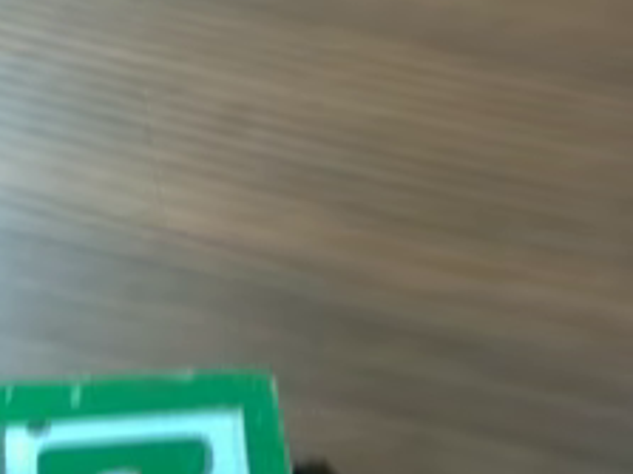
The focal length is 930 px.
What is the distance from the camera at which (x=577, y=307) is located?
17.8cm

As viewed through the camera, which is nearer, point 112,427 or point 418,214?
point 112,427

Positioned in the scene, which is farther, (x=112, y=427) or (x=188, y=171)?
(x=188, y=171)

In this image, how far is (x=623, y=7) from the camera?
18.8cm

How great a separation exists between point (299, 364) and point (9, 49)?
0.09 meters

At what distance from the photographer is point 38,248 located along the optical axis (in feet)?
0.57

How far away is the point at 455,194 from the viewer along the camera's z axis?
0.591 feet

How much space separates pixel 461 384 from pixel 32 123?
0.10 m

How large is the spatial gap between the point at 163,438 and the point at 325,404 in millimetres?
93

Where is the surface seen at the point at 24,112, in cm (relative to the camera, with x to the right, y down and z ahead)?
(-5.8, -2.5, 17.7)

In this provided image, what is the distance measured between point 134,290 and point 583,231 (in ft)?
0.27

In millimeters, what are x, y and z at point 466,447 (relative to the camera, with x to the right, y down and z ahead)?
(26, 37, 173)

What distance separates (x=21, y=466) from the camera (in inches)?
3.03

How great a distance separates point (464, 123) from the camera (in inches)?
7.18

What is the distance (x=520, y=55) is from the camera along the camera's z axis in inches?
7.30

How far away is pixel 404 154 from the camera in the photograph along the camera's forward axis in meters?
0.18

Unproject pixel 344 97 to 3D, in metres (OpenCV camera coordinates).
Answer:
(0.005, -0.027, 0.182)

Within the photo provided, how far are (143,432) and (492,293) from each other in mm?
108

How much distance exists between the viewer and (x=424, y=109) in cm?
18.2

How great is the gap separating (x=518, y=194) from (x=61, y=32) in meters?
0.09
